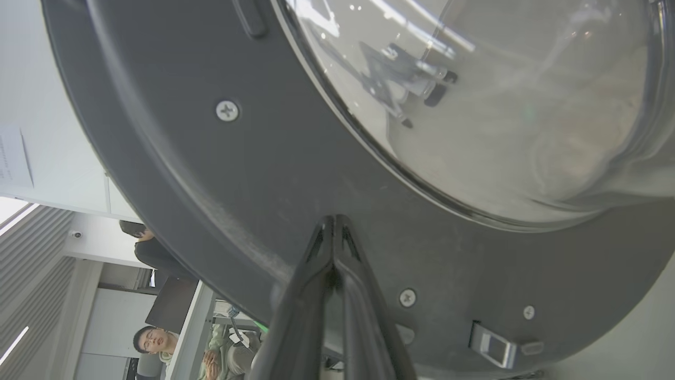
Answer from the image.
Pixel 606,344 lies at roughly 38.6 cm from the camera.
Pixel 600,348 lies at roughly 38.9 cm from the camera.
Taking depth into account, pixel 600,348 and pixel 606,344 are 1.0 cm apart.
